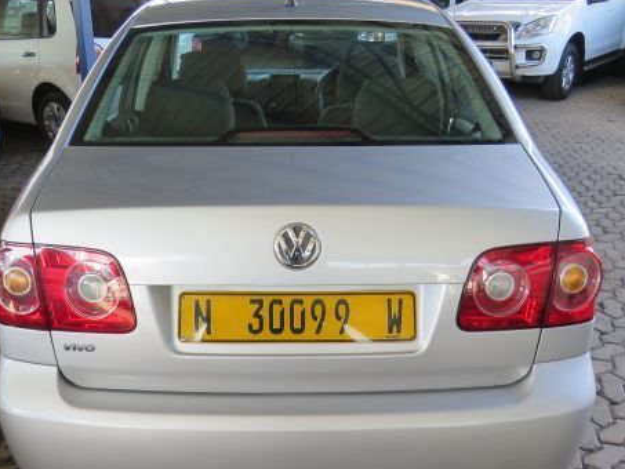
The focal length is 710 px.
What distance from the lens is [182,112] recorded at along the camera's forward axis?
2451 mm

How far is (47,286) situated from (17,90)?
622 centimetres

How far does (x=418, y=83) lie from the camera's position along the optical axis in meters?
2.67

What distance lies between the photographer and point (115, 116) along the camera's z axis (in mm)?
2462

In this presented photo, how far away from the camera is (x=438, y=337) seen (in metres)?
1.77

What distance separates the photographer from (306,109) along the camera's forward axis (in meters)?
2.57

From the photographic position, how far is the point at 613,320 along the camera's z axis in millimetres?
3855

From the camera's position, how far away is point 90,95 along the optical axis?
2.49 metres

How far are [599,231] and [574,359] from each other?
3.62m

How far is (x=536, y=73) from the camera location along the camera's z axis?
9826 mm

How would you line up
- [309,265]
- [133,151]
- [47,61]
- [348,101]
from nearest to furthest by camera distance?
[309,265] → [133,151] → [348,101] → [47,61]

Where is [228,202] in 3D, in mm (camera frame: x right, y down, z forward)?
(-210, -80, 1777)

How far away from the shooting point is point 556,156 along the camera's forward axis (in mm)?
7348

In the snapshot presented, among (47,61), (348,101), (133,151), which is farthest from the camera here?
(47,61)

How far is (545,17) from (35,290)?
928cm

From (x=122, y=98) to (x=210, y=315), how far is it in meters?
1.16

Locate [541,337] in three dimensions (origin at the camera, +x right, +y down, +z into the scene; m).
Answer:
(0.59, 0.27, 1.85)

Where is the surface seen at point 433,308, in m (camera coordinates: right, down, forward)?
(0.30, 0.18, 1.77)

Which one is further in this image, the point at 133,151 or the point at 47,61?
the point at 47,61

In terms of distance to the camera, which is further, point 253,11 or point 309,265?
point 253,11

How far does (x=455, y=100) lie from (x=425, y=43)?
314 millimetres

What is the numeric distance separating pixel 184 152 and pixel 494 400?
1.13 meters

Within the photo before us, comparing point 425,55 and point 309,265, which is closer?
point 309,265
